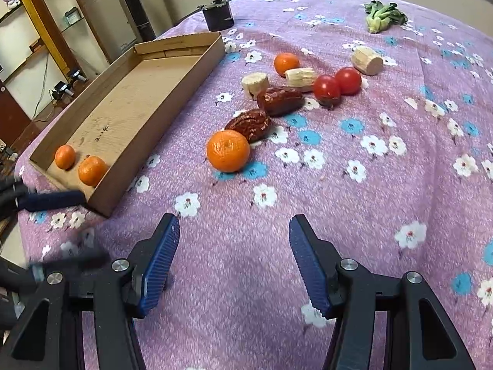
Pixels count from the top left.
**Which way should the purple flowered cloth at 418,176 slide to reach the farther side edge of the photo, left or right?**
left

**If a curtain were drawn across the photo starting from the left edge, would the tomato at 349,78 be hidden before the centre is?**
no

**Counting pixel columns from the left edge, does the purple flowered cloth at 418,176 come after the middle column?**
yes

